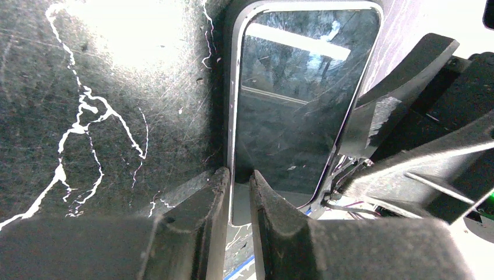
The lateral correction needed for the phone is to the right.
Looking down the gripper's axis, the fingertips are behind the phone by 19 mm.
